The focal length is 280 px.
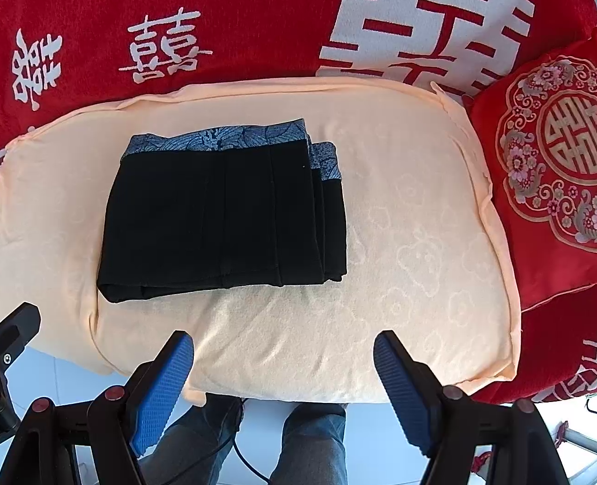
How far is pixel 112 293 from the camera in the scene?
0.286m

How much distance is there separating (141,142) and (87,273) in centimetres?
22.9

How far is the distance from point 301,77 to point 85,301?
1.699 feet

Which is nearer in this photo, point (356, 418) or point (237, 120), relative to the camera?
point (237, 120)

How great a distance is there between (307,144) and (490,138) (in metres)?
0.328

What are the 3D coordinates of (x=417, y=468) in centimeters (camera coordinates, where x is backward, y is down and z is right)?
(-71.5, 81.0, 45.7)

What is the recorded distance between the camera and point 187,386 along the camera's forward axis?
0.349 m

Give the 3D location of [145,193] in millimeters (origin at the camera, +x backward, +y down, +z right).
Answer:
(-293, -60, -177)

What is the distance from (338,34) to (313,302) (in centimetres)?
39.3

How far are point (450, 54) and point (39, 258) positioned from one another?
31.15 inches

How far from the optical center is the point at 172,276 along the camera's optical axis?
0.273m

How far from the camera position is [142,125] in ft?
1.436

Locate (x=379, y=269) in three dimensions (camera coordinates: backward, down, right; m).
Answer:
(-0.339, 0.032, 0.101)

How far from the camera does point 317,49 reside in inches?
14.61

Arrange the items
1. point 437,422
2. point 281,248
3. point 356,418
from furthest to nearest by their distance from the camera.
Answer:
point 356,418, point 281,248, point 437,422

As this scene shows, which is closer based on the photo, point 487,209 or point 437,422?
point 437,422

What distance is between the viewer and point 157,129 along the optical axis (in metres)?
0.431

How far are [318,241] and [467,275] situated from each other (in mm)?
225

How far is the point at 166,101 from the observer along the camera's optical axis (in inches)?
17.33

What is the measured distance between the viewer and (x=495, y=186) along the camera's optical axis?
14.28 inches

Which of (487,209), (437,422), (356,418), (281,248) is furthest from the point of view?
(356,418)

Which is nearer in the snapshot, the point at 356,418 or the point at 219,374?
the point at 219,374

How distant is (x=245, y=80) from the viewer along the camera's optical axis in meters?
0.436
